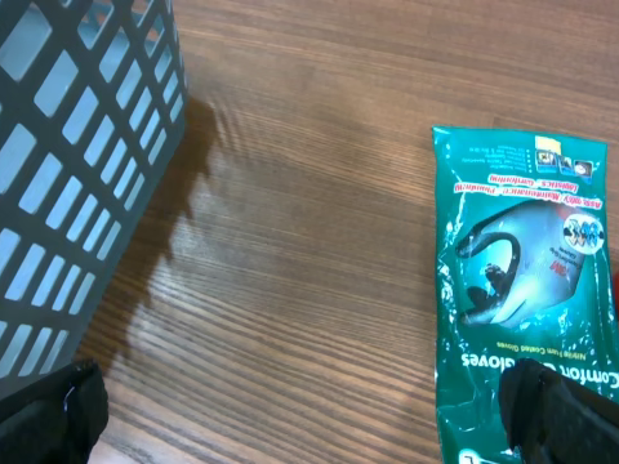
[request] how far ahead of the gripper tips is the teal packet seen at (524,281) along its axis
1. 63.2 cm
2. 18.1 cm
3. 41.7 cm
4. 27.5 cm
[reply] 2.
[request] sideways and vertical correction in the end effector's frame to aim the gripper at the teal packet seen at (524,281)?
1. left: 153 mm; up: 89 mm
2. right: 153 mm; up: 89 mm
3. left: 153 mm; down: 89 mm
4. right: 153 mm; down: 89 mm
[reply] 4.
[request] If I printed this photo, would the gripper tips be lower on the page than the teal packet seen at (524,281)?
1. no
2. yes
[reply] 2.
